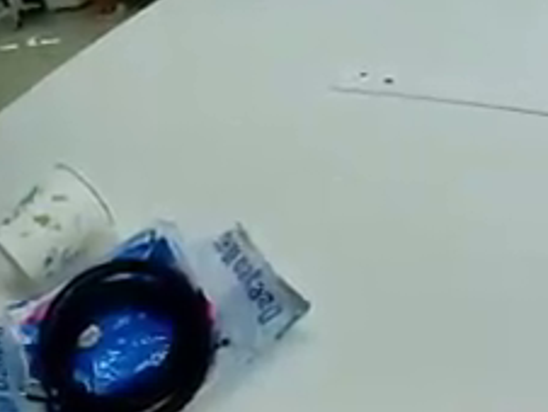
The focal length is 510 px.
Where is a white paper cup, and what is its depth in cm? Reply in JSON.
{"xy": [59, 221], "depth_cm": 37.0}
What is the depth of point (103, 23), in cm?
358.6
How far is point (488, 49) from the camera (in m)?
0.56
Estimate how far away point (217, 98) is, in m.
0.58
